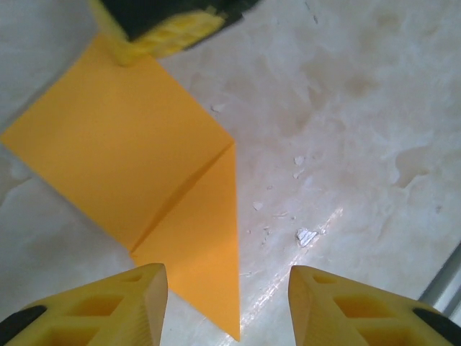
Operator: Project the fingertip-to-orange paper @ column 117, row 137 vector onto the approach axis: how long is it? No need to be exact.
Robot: ~86 mm
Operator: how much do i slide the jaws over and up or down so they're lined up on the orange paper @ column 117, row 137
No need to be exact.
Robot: Left: 63 mm, then up: 20 mm
